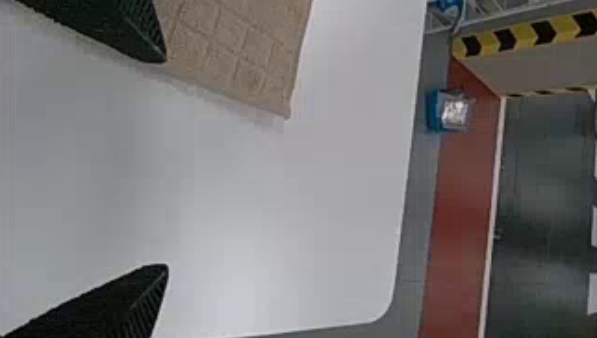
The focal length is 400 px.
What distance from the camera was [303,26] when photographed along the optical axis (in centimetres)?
38.2

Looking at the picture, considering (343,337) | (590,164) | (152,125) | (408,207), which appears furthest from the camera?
(590,164)

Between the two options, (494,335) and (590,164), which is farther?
(590,164)

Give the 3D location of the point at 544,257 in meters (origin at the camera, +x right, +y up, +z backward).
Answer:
(2.326, -0.835, -3.647)

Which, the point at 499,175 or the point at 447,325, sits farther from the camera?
the point at 499,175

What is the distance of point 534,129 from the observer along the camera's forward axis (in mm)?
3447

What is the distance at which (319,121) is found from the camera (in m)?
0.400

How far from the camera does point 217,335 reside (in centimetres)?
32.4

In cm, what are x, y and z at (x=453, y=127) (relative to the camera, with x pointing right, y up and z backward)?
(83.2, 22.4, -210.2)

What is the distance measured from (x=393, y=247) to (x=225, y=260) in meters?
0.241

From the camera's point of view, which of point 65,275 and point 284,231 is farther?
point 284,231

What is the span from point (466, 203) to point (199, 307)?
2.425m

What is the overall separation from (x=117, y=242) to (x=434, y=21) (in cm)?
187.8

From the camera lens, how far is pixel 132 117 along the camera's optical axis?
0.277 m

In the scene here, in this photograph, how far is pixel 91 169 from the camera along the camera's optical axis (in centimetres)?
26.0

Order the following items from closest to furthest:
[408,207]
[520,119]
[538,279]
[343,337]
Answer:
[343,337], [408,207], [520,119], [538,279]

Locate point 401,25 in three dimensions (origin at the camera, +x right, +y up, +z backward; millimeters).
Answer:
(131, 182, -498)

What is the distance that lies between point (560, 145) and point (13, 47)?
15.797ft

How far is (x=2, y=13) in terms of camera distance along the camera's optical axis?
229 millimetres

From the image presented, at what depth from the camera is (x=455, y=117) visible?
2079 millimetres

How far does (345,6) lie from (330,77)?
0.272 ft

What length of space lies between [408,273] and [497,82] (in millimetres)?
1429

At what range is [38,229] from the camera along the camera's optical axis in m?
0.242
